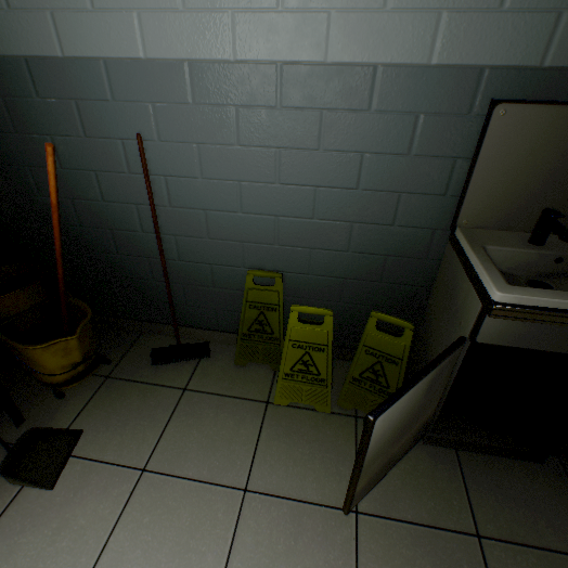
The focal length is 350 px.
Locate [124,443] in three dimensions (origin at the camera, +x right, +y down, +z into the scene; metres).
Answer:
(-0.82, 0.82, 1.71)

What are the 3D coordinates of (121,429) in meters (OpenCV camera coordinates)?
(-0.86, 0.77, 1.78)

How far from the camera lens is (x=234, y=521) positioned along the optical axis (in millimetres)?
1427

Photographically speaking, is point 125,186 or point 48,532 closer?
point 48,532

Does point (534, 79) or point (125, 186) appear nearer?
point (534, 79)

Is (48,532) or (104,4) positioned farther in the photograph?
(104,4)

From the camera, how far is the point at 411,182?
1.65 m

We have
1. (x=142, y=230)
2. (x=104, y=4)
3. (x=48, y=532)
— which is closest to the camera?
(x=48, y=532)

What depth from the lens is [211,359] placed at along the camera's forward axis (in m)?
2.24

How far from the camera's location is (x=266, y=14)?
55.5 inches

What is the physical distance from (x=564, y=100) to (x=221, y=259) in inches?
66.1

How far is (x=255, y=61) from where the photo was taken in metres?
1.50

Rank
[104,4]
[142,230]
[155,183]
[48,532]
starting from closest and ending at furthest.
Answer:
1. [48,532]
2. [104,4]
3. [155,183]
4. [142,230]

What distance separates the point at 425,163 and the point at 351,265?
0.60 m

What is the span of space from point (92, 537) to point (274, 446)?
0.85 meters

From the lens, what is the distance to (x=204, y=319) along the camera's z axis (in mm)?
2303

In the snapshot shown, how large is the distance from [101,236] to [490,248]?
2068 millimetres

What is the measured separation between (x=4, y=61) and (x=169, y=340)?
66.7 inches

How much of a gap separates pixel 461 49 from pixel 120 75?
1.43 meters

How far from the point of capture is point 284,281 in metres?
2.04

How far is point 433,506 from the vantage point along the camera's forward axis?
151 cm

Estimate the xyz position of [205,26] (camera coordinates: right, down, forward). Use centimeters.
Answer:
(-32, -105, 146)

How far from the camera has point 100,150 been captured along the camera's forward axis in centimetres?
181
